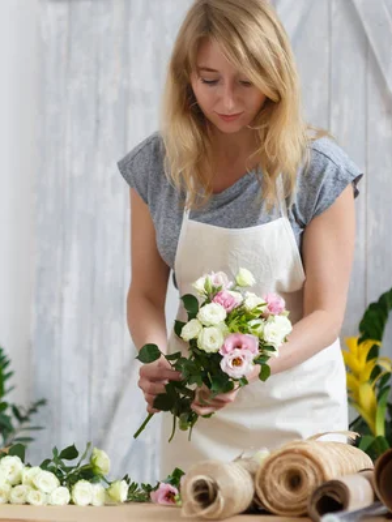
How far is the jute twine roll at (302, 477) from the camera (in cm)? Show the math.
Edges: (264, 508), (353, 446)
Physical span: about 11.7 cm
Apparent span = sqrt((353 - 264)^2 + (508 - 446)^2) = 108 px
Focal length: about 1700 px
Distance from the camera = focal length * physical span / apparent span = 1700 * 11.7 / 108 = 184.2 cm
